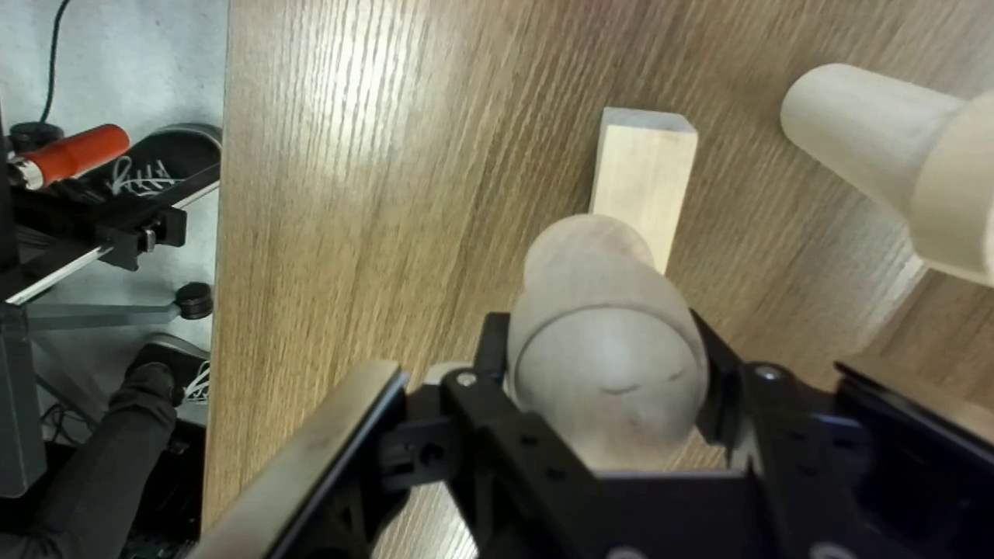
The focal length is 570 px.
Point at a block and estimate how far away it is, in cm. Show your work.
Location: (645, 178)
Opposite edges: (593, 180), (684, 196)
Apparent span = √((684 − 593)² + (196 − 180)²) = 92 px
True span ≈ 3.1 cm
Depth = focal length × true span ÷ apparent span = 570 × 3.1 ÷ 92 = 19.2 cm
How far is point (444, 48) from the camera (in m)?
0.206
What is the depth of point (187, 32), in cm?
89.6
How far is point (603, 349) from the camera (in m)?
0.126
